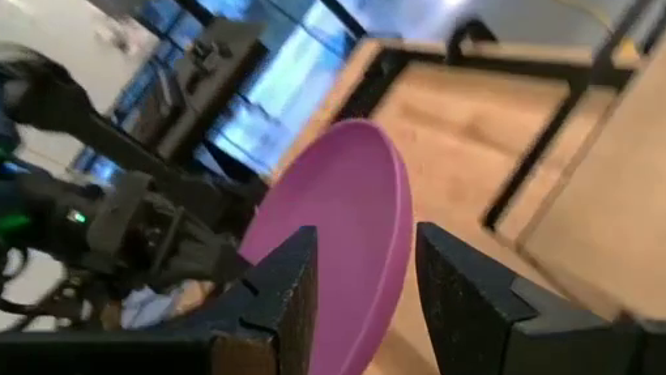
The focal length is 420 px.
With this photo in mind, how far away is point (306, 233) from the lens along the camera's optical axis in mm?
99

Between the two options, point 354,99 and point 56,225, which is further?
point 354,99

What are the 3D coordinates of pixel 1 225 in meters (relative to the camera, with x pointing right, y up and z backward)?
(-0.213, -0.024, -0.269)

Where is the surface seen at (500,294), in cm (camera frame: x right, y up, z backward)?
(2.7, -1.7, -7.0)

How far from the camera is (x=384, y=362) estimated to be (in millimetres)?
445

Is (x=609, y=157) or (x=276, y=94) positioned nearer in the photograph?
(x=609, y=157)

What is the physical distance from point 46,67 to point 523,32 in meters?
1.84

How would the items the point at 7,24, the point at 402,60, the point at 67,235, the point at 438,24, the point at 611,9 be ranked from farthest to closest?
the point at 7,24 → the point at 438,24 → the point at 611,9 → the point at 402,60 → the point at 67,235

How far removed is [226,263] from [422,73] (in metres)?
0.45

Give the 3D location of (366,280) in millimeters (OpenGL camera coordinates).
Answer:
(17, -48, -225)

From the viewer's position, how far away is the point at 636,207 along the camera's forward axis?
0.696 ft

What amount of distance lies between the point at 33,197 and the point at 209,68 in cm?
75.3

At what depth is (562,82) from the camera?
460 millimetres

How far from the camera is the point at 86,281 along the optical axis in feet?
0.97

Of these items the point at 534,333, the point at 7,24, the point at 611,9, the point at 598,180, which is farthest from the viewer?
the point at 7,24

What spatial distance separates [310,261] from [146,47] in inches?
133.44

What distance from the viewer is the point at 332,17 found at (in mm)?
3163

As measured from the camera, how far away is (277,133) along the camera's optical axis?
310.0 cm

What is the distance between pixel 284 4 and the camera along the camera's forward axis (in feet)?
11.46

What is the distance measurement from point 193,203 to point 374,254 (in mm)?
430

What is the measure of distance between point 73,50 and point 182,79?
2.32 metres

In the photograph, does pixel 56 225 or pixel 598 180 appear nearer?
pixel 598 180

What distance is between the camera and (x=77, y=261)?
0.30 m
